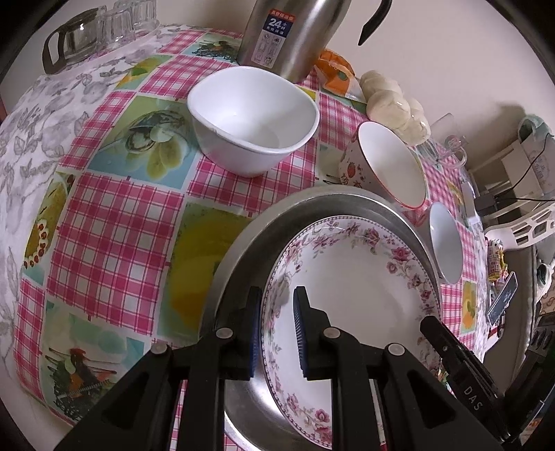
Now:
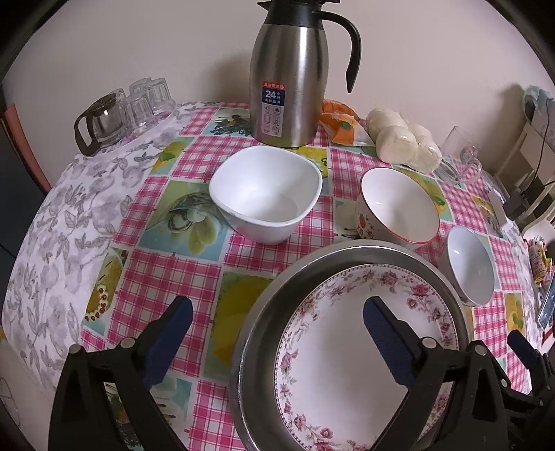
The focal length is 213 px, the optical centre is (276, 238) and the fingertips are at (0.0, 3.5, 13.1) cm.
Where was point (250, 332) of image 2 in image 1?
[226, 280]
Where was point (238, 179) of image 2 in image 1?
[221, 98]
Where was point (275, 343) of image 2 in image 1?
[256, 295]
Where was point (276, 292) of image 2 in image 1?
[261, 231]
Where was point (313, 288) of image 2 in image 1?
[301, 229]
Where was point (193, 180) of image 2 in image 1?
[163, 97]
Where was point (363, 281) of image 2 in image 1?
[346, 235]
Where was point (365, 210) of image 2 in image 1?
[359, 159]
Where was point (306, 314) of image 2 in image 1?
[290, 262]
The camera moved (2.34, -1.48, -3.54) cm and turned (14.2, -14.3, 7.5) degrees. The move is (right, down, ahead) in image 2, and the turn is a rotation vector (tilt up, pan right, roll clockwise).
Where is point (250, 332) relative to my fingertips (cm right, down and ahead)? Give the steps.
Match in image 1: (226, 280)
Lens distortion: small
With the camera's turn undone = (226, 280) rotated by (-14.2, 14.3, -7.5) degrees = (288, 340)
Shift in x = 288 - 250 = 38 px
Pixels from centre = 288 - 276 = 12 px
Depth = (focal length * move right - pixels from centre * move ahead) / shift = (213 * 2.34 - 12 * (-3.54)) / 38 = (498.42 - (-42.48)) / 38 = 540.9 / 38 = 14.2 cm
Right of the camera ~ -1.9 cm
Down from the camera ~ 6.7 cm
Offset = (right, down, depth) - fingertips = (-1.9, 6.7, 14.2) - (0.0, 3.5, 13.1) = (-1.9, 3.2, 1.1) cm
Between the fingers? no
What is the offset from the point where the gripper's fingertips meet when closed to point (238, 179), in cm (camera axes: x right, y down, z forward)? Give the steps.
Match in image 1: (221, 98)
Lens distortion: too large to triangulate
Depth by eye ~ 24.8 cm
Right of the camera ~ -4.6 cm
Down from the camera ~ -7.1 cm
Offset = (right, down, depth) - fingertips = (-4.6, -7.1, 24.8) - (0.0, 3.5, 13.1) = (-4.6, -10.6, 11.7) cm
Between the fingers? no
